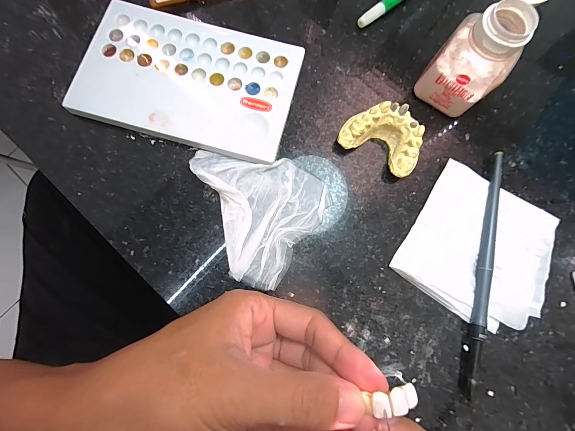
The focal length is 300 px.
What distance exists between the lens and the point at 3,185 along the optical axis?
981 mm

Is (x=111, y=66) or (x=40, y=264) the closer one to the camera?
(x=111, y=66)

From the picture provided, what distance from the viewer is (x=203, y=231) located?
0.203 meters

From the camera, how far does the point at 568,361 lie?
20.6 cm

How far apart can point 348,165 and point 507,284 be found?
130 millimetres

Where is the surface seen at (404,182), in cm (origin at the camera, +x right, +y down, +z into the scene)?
(8.5, -2.5, 21.9)

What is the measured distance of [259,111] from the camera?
209 mm

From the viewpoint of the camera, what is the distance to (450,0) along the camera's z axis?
0.247 m

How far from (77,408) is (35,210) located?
1.402 feet

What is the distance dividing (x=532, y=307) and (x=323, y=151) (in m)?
0.170

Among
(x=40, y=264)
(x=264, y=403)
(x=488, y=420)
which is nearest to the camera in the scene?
(x=264, y=403)

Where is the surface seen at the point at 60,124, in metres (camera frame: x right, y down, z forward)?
(-0.165, -0.067, 0.207)

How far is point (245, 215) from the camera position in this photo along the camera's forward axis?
205mm

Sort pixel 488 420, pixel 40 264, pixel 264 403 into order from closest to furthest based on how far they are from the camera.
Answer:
pixel 264 403
pixel 488 420
pixel 40 264

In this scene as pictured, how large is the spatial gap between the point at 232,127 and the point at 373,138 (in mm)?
103

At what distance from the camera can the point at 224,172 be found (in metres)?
0.206

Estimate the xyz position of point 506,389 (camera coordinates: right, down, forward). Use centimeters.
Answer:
(13.9, 11.0, 20.0)

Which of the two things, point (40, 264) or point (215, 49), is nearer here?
point (215, 49)

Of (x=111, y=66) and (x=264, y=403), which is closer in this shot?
(x=264, y=403)

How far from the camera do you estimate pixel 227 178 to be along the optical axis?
0.679 ft

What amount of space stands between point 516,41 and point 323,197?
0.457 feet

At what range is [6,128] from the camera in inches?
8.00

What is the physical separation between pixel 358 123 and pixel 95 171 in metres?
0.187
